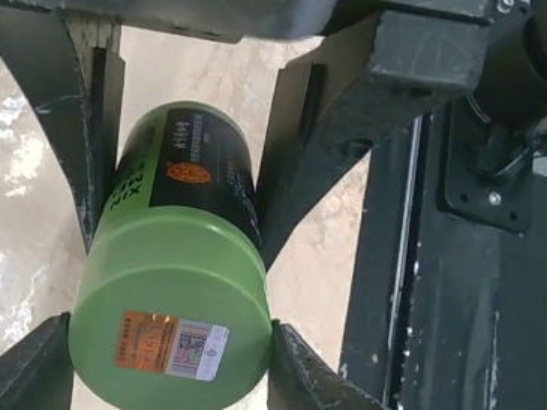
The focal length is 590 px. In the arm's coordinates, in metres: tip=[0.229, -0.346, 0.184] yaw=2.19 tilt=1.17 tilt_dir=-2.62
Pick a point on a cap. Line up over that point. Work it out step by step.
Cap: at (164, 304)
Spot straight below the gripper: (170, 337)
Gap right in the image ≈ -0.004 m
Gap up in the image ≈ 0.005 m
Image right, in the arm's axes = (cos(yaw), sin(yaw)) = (cos(2.19), sin(2.19)) = (-0.580, 0.814)
Image up, in the arm's axes = (-sin(yaw), cos(yaw)) = (-0.814, -0.580)
Move = gap right × image right + gap up × image up = -0.004 × (-0.580, 0.814) + 0.005 × (-0.814, -0.580) = (-0.002, -0.006) m
Target = tip + move = (0.229, -0.346) + (-0.002, -0.006) = (0.227, -0.352) m
Distance to move = √((-0.002)² + (-0.006)²) = 0.006 m
Lined up before moving (within 0.02 m)? 0.006 < 0.02, so yes
